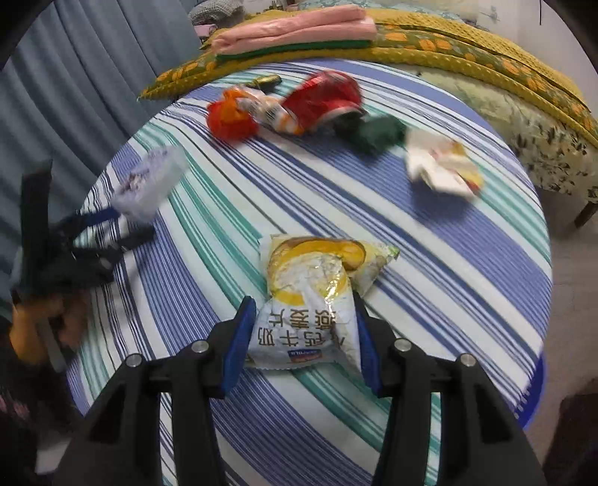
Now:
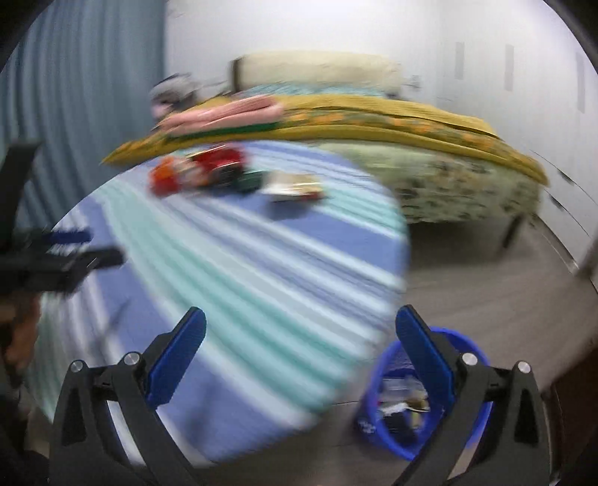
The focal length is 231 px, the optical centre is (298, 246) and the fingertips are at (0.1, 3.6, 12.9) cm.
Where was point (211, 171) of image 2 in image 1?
[316, 117]
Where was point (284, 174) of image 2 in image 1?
[421, 132]
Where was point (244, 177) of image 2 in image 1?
[364, 129]
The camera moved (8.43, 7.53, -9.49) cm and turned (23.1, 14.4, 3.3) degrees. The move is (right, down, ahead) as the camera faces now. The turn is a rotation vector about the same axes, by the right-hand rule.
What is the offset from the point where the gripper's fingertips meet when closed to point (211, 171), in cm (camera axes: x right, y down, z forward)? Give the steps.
Match in image 1: (316, 117)
Lens distortion: noticeable, but triangulation still works here
Corrected for the turn = (316, 117) rotated by (-23.1, -14.4, -3.3) degrees = (254, 222)
Parallax in y = 222 − 171 = 51 px
Pixels from centre = 222 − 246 = -24 px
Depth = (focal length × move down − pixels from centre × move ahead) ÷ parallax = (231 × 7.53 − (-24) × (-9.49)) ÷ 51 = (1739.43 − 227.76) ÷ 51 = 1511.67 ÷ 51 = 29.6 cm
Right of the camera ≈ -12.4 cm
Down from the camera ≈ -10.7 cm
From the fingertips = (right, down, depth) − fingertips = (-12.4, -10.7, 29.6) − (0.1, 3.6, 12.9) = (-12.5, -14.3, 16.7) cm
Between the fingers? no
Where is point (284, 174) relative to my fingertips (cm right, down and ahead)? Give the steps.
Match in image 1: (421, 132)
Lens distortion: too large to triangulate
Depth by eye ≈ 31.3 cm
Right of the camera ≈ -2.0 cm
Down from the camera ≈ -10.2 cm
From the fingertips = (right, down, depth) − fingertips = (-2.0, -10.2, 31.3) − (0.1, 3.6, 12.9) = (-2.1, -13.8, 18.4) cm
Between the fingers? no
